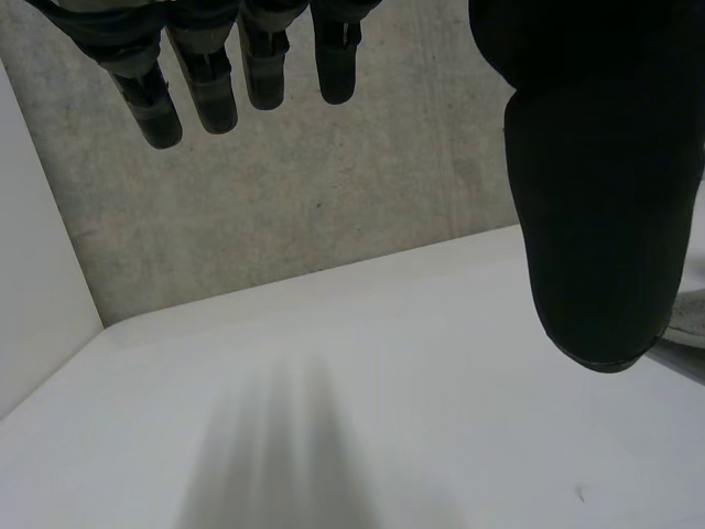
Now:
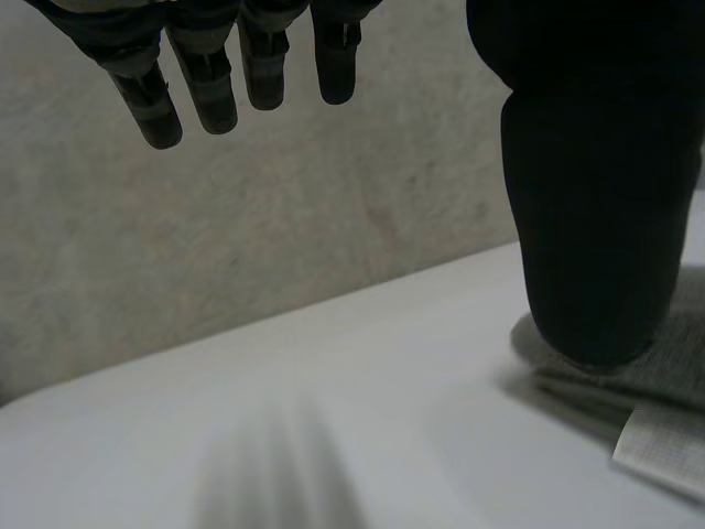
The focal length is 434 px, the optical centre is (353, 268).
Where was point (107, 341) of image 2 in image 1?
[198, 274]
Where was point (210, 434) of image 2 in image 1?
[309, 357]
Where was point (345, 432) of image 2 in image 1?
[447, 362]
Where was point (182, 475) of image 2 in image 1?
[288, 388]
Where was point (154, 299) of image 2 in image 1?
[242, 237]
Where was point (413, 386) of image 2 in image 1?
[512, 327]
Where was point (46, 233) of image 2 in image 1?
[149, 168]
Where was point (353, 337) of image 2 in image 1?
[439, 283]
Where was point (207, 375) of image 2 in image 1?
[296, 309]
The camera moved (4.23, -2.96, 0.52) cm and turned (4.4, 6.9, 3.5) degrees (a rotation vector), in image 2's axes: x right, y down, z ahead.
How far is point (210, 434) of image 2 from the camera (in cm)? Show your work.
Same point in image 1: (309, 357)
Lens distortion: small
Without the rotation = (309, 357) rotated by (-4.4, -6.9, -3.5) degrees = (261, 399)
Shift in x = 261 − 210 = 51 px
Pixels from centre = 261 − 353 = -92 px
Depth = (focal length × move right − pixels from centre × move ahead) / shift = (434 × 4.23 − (-92) × 0.52) / 51 = (1835.82 − (-47.84)) / 51 = 1883.66 / 51 = 36.9 cm
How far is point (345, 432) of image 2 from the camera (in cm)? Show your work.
Same point in image 1: (447, 362)
Lens distortion: small
Without the rotation = (447, 362) rotated by (-4.4, -6.9, -3.5) degrees = (401, 391)
Shift in x = 401 − 345 = 56 px
Pixels from centre = 401 − 353 = 48 px
Depth = (focal length × move right − pixels from centre × move ahead) / shift = (434 × 4.23 − 48 × 0.52) / 56 = (1835.82 − 24.96) / 56 = 1810.86 / 56 = 32.3 cm
